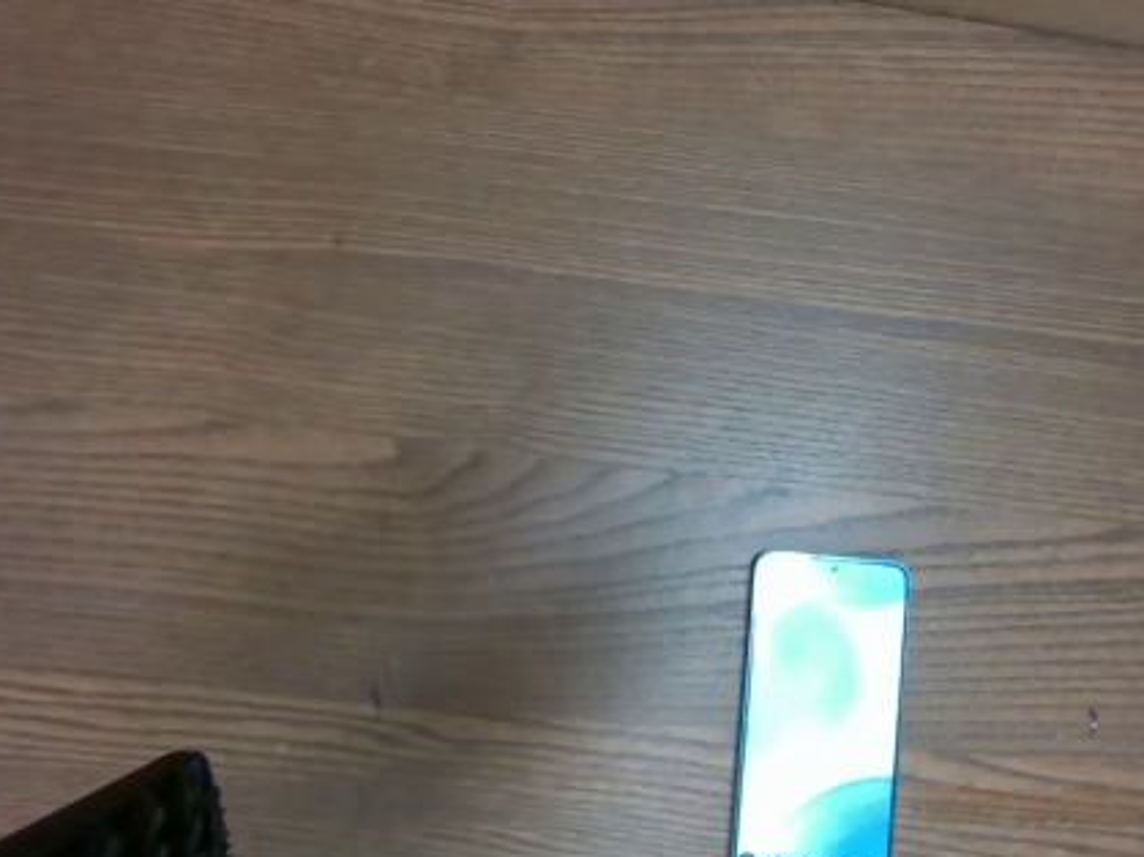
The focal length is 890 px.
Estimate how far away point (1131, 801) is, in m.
0.437
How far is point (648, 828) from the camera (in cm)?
41.3
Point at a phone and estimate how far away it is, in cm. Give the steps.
Position in the image: (817, 746)
Opposite edges: (742, 721), (900, 730)
Span in pixels = √((900 - 742)² + (730 - 721)²) = 158 px
True span ≈ 7.6 cm
Depth = focal length · true span / span in pixels = 890 · 7.6 / 158 = 42.8 cm
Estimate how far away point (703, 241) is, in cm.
43.7
